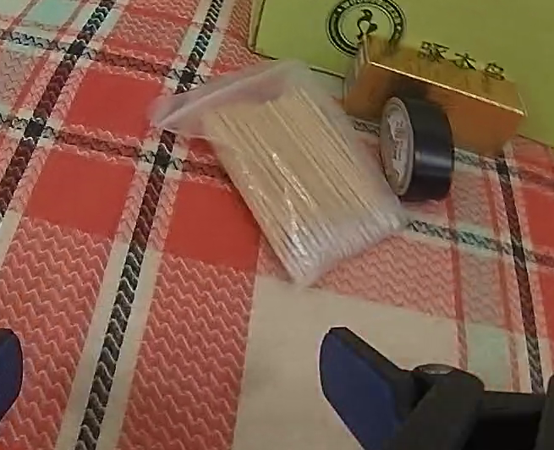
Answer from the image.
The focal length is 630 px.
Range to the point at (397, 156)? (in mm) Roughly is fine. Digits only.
252
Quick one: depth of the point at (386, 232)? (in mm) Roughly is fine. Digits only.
241
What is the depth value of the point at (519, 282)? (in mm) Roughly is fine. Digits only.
247
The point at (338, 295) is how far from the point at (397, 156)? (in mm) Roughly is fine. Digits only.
67
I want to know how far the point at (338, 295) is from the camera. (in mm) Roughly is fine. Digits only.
220
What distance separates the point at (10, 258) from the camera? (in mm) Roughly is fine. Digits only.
189
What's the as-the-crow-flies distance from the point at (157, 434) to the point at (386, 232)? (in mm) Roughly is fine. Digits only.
117
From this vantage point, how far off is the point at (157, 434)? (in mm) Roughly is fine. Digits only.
172
